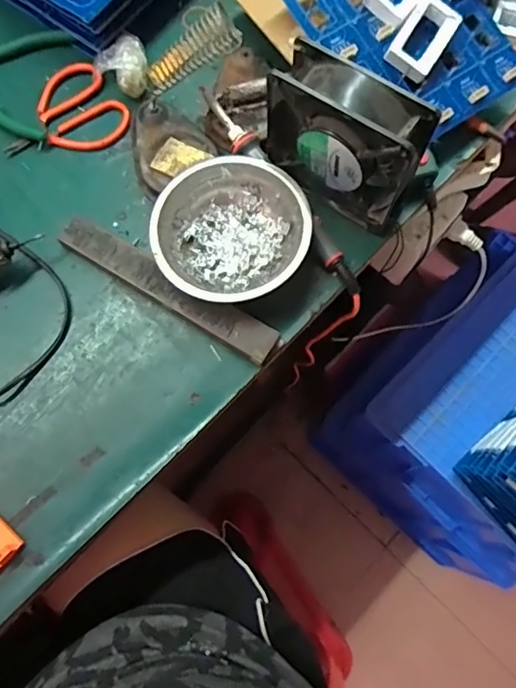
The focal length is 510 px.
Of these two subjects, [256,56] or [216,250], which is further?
[256,56]

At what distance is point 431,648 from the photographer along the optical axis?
1.193 metres

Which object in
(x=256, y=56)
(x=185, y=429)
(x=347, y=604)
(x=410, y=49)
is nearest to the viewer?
(x=185, y=429)

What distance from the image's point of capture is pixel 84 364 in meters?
0.423

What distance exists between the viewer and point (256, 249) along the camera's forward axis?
1.439ft

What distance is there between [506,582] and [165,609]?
2.144ft

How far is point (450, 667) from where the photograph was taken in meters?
1.175

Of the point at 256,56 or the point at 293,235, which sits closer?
the point at 293,235

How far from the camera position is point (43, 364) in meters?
0.423

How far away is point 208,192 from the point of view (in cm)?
44.3

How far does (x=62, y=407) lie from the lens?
1.363ft

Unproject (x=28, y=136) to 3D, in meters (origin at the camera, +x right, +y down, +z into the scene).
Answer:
(-0.215, -0.194, 0.477)

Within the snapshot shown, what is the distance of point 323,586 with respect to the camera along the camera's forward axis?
1.157 meters

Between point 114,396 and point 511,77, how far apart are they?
1.472 feet

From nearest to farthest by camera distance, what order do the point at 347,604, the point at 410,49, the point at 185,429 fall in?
the point at 185,429
the point at 410,49
the point at 347,604

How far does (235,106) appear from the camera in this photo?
467 millimetres

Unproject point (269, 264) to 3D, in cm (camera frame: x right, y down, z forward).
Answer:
(1.0, -6.8, 43.5)

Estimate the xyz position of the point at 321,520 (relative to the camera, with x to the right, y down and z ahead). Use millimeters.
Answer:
(147, 412, 1186)

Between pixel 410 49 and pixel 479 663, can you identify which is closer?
pixel 410 49

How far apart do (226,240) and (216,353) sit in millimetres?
99

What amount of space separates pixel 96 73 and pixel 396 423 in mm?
564

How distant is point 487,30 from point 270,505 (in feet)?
3.379

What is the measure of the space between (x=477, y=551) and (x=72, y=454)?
0.714 m
